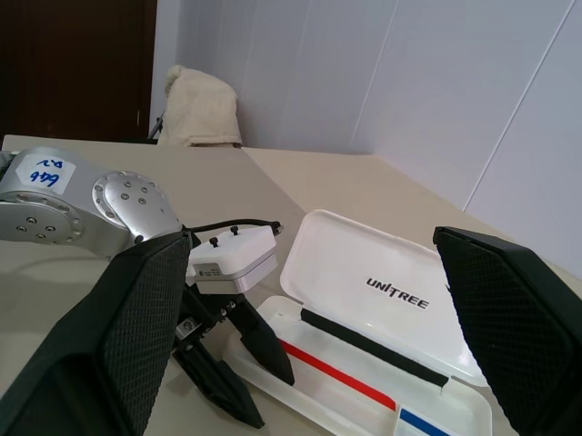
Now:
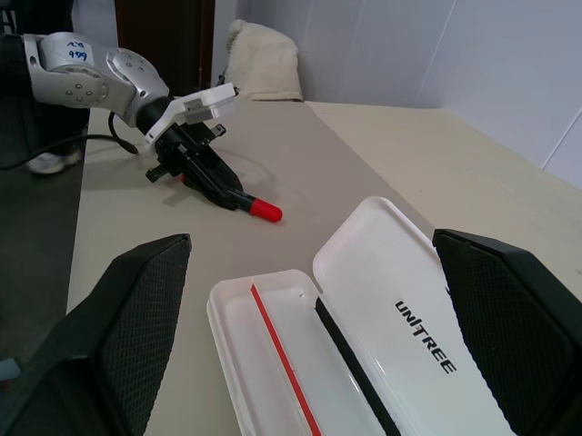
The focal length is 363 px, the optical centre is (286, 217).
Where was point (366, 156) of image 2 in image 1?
[303, 203]
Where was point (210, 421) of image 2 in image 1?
out of view
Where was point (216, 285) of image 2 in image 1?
hidden
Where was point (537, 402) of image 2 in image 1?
on the gripper
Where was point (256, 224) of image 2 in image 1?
hidden
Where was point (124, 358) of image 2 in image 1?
on the gripper
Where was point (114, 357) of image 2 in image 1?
on the gripper
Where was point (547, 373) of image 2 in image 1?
on the gripper
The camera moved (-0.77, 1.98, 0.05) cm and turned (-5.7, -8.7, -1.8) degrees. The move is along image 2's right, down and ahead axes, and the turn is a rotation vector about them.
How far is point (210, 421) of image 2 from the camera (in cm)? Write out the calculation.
Match in image 1: out of view, so can't triangulate
Depth ≈ 21.8 cm
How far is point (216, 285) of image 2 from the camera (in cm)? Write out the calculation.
Match in image 1: hidden, so can't triangulate
Depth ≈ 29.3 cm
